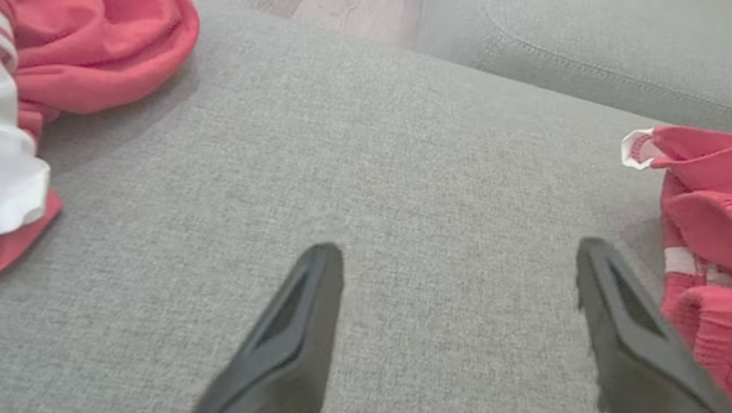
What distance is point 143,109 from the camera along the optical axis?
0.965 ft

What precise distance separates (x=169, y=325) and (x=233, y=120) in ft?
0.41

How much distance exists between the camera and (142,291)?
0.704 ft

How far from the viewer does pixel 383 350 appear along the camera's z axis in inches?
8.31

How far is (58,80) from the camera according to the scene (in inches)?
9.74

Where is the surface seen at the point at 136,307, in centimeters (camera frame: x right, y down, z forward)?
(-7.4, 3.3, 21.0)

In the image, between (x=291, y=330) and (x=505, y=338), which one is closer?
(x=291, y=330)

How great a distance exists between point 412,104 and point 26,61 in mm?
188

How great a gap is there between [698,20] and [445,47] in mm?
347

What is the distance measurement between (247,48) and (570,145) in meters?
0.20

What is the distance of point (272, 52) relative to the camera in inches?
14.68

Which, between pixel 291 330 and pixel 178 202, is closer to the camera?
pixel 291 330

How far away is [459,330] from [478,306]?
0.60 inches

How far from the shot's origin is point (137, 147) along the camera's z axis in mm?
271

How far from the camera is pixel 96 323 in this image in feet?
0.66

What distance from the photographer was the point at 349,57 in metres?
0.40

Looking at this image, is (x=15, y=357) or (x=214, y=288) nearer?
(x=15, y=357)

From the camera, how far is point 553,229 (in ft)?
0.91

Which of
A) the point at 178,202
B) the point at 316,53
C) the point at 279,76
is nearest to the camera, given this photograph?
the point at 178,202

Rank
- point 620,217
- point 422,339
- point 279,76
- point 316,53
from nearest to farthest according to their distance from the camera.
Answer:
1. point 422,339
2. point 620,217
3. point 279,76
4. point 316,53

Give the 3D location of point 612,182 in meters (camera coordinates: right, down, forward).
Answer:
(0.138, -0.014, 0.324)

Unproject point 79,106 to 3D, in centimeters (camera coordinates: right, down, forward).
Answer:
(-11.3, -4.0, 25.8)

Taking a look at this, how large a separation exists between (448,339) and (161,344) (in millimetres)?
96
